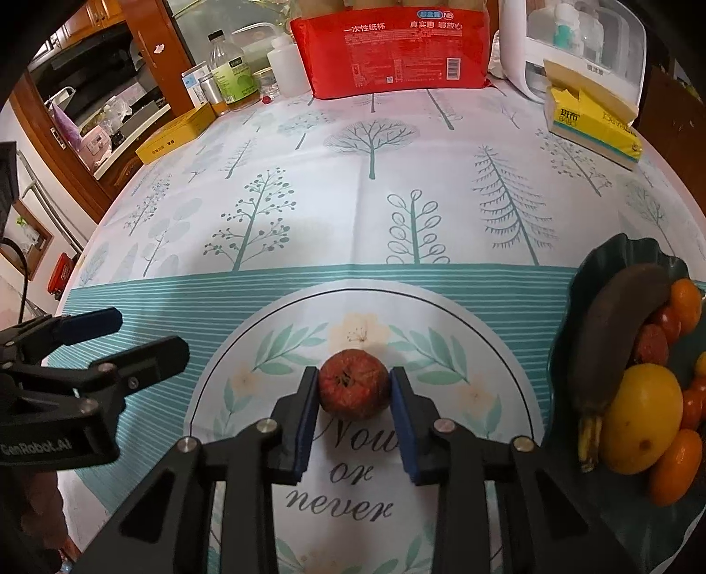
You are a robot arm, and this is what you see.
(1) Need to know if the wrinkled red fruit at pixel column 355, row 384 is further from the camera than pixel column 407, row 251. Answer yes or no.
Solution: No.
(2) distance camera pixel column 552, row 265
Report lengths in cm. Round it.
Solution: Around 14cm.
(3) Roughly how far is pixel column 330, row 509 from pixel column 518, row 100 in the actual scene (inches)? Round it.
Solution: Around 20in.
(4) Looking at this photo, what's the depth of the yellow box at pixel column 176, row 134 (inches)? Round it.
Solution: Around 15in.
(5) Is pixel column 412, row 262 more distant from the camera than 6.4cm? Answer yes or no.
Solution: Yes.
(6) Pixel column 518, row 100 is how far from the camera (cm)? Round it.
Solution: Around 27cm.
